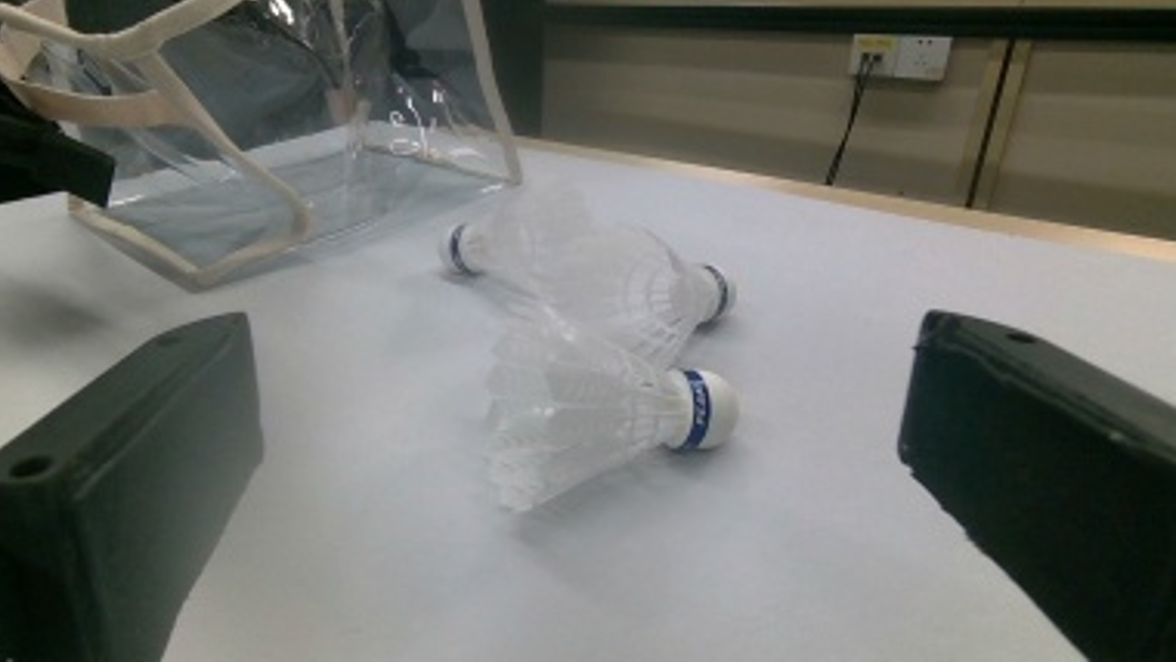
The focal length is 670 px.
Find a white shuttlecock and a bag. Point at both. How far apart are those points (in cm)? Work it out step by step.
White shuttlecock: at (589, 406), depth: about 18.3 cm
Bag: at (252, 51), depth: about 33.4 cm
Offset in the image plane: about 21.5 cm
Depth offset = 33.4 - 18.3 = 15.1 cm
Distance = sqrt(offset in the image plane^2 + depth offset^2) = sqrt(21.5^2 + 15.1^2) = 26.3 cm
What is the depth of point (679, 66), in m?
1.604
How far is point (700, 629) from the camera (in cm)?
16.4
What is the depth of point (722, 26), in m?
1.503
